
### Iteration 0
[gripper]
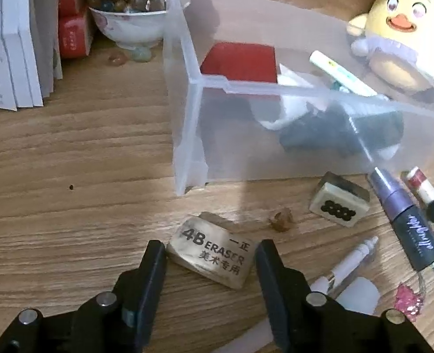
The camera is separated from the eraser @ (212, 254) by 4.8 inches.

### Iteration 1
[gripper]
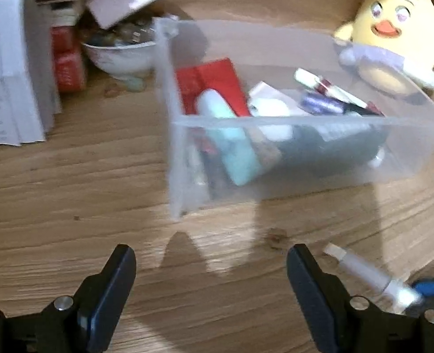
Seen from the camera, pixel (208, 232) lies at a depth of 6.7 inches.
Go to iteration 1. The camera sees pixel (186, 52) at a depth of 9.6 inches.
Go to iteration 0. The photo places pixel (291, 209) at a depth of 6.6 inches.
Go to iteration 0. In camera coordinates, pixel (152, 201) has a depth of 6.1 inches.
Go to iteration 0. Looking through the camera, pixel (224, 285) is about 5.1 inches away.
